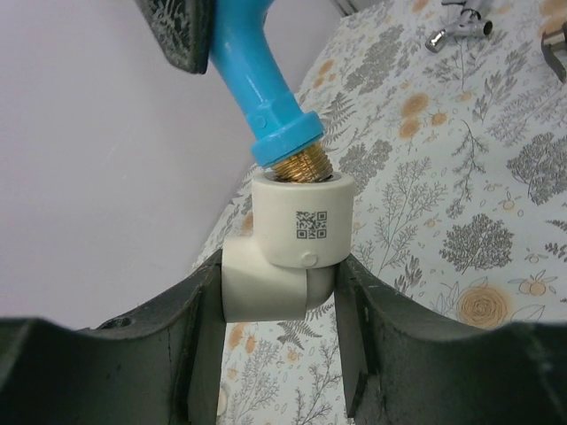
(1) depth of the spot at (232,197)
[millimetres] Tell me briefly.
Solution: Maybe 713mm.
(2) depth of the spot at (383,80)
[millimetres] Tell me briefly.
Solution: Maybe 547mm.
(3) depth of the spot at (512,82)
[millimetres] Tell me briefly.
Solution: Maybe 373mm.
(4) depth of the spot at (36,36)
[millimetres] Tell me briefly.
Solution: Maybe 510mm.
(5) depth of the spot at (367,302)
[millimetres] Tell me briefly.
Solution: Maybe 89mm.
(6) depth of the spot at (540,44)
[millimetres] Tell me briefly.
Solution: Maybe 372mm.
